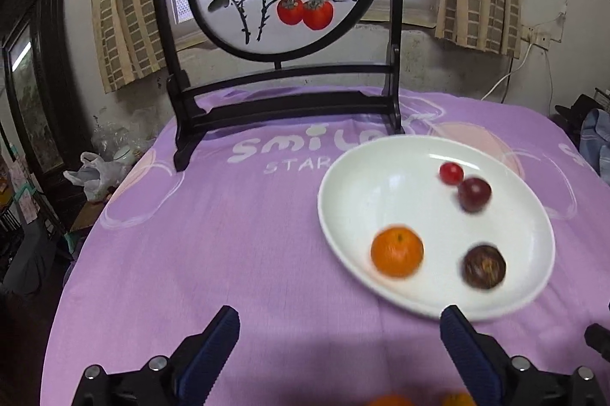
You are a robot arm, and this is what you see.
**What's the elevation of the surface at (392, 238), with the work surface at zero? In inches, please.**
About 1.5 in.

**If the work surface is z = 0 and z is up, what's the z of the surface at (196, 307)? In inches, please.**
About 0.0 in.

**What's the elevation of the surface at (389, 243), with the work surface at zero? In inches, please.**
About 1.4 in.

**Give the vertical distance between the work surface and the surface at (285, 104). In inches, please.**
About 1.4 in.

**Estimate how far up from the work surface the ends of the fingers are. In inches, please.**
About 3.0 in.

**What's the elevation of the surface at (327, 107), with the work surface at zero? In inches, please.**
About 1.1 in.

